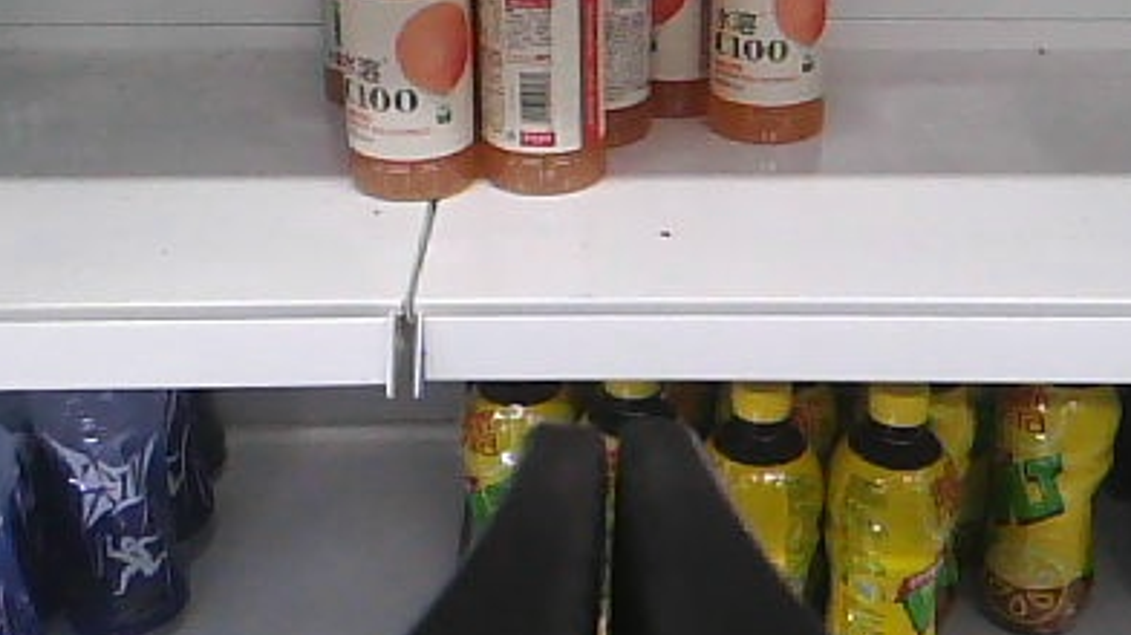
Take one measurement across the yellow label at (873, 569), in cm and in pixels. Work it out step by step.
True span ≈ 5.5 cm
Opposite edges: (833, 568), (942, 571)
Apparent span = √((942 − 833)² + (571 − 568)²) = 109 px
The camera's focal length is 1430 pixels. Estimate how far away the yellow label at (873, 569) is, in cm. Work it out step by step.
Distance from the camera = focal length × true span ÷ apparent span = 1430 × 5.5 ÷ 109 = 72.2 cm
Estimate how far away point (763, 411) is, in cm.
71.4
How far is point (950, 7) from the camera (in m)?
0.907
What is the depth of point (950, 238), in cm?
66.4
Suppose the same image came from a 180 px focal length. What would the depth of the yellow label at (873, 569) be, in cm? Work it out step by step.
Distance from the camera = focal length × true span ÷ apparent span = 180 × 5.5 ÷ 109 = 9.1 cm
